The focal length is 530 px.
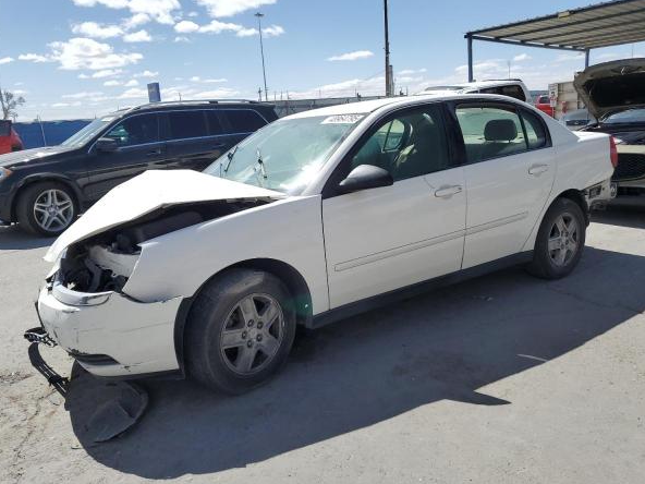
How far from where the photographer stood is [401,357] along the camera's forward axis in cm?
356

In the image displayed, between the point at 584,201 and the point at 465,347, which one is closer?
the point at 465,347

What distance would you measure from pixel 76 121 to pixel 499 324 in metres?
29.7

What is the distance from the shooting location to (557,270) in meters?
4.73

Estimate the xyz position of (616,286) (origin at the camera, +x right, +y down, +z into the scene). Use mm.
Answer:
(2540, 382, 4593)

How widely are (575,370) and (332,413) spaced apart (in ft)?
5.06

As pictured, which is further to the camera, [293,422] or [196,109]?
[196,109]

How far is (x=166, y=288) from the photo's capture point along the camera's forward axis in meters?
2.83

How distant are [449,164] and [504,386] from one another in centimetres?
162

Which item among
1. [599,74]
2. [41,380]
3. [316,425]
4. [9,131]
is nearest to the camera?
[316,425]

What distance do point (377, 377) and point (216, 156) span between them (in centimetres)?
627

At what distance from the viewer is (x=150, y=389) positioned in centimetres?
333

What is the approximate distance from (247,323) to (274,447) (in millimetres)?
748

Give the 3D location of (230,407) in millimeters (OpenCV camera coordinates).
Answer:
(-532, 955, 3077)

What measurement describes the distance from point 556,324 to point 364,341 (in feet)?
4.68

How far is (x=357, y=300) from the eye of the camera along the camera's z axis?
3559 millimetres

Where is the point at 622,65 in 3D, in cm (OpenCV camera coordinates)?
(412, -242, 729)

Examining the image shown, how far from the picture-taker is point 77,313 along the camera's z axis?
278 centimetres

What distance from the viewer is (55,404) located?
3226 millimetres

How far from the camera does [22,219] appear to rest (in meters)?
7.59

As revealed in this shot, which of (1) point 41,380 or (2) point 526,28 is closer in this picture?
(1) point 41,380

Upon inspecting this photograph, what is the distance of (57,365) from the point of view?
3.66 m

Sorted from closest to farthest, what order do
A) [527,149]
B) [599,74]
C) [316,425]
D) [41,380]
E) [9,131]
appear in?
[316,425] → [41,380] → [527,149] → [599,74] → [9,131]
